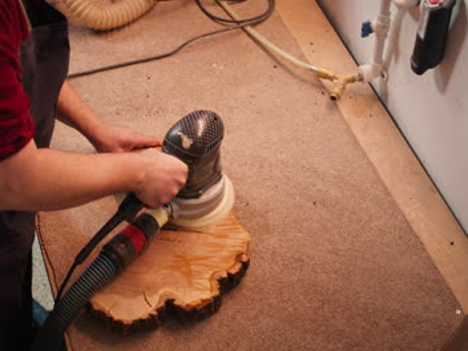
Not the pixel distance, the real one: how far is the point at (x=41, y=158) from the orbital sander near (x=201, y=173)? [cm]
33.7 cm

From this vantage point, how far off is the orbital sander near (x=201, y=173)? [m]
1.510 m

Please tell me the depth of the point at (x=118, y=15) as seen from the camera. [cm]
207.9 cm

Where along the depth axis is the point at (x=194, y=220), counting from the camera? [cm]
157.0 cm

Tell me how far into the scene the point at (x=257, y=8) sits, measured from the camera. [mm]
2134 mm

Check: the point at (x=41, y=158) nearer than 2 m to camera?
yep

